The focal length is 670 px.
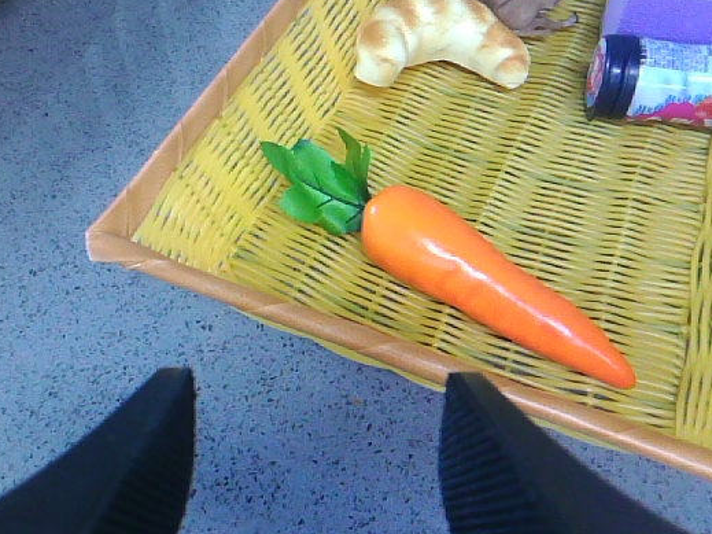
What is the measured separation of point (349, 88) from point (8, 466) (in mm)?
270

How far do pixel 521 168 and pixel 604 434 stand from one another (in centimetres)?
19.3

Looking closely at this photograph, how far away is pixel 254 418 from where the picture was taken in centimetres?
30.3

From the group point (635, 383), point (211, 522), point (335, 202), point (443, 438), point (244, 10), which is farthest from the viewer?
point (244, 10)

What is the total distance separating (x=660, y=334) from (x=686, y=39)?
185 millimetres

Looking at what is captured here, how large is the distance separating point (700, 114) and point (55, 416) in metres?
0.370

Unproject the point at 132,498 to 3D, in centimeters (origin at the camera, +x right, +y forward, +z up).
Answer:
(-2.7, 8.1, -2.8)

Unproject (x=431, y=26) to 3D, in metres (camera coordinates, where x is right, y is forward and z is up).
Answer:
(0.044, 0.395, 0.140)

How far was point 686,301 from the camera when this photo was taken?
1.117 ft

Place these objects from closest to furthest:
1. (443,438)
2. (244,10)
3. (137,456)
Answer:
(137,456) < (443,438) < (244,10)

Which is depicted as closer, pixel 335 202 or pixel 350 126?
pixel 335 202

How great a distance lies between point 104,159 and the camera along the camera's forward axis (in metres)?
0.391

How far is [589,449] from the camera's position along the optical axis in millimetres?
305

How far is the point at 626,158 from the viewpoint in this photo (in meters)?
0.395

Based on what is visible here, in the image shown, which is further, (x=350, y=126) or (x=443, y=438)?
(x=350, y=126)

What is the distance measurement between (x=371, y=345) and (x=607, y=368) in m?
0.118

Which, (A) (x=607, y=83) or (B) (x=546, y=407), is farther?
(A) (x=607, y=83)

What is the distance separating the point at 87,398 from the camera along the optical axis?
1.009 ft

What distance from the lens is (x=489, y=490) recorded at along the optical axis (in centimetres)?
9.4

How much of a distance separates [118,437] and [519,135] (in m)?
0.352

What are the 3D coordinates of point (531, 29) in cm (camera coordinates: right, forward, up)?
(11.1, 43.7, 15.1)

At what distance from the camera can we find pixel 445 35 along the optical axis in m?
0.399

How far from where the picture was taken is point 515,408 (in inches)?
4.00
